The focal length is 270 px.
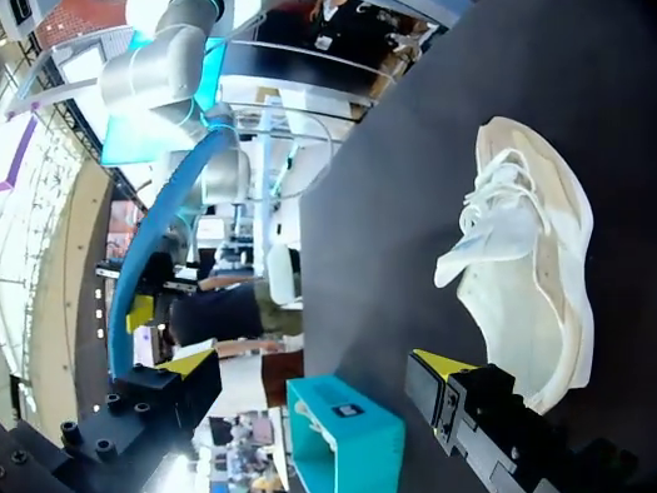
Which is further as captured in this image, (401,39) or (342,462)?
(401,39)

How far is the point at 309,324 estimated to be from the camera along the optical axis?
92.7 centimetres

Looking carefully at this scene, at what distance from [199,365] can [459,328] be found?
33.4 cm

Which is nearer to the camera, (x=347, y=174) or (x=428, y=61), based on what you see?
(x=428, y=61)

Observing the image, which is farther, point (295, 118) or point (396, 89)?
point (295, 118)

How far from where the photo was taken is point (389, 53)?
1.631m

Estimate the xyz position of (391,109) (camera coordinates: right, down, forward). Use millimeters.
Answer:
(129, -278, 477)

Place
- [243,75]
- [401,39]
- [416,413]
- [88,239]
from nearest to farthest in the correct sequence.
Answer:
[416,413] → [401,39] → [243,75] → [88,239]

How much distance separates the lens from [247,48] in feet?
4.649

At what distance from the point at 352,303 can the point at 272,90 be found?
256.1cm

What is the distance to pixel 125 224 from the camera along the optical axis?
484.6 cm

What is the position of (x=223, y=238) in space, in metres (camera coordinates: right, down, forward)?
(-2.533, -0.207, 6.051)

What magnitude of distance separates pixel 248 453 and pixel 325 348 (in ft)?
17.332

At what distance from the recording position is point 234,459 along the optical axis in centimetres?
392.0

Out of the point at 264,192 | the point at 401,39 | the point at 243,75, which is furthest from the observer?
the point at 264,192

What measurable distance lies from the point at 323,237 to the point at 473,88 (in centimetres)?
61.7

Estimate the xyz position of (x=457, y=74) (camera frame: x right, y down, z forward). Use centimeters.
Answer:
(19.8, -26.0, 30.4)

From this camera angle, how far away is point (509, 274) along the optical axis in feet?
0.672

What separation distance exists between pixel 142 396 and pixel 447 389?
0.319ft

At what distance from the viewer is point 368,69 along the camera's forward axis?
63.83 inches

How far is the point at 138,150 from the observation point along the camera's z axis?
1059 millimetres

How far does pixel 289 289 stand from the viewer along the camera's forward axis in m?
1.656

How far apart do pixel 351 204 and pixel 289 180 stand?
4.144 metres
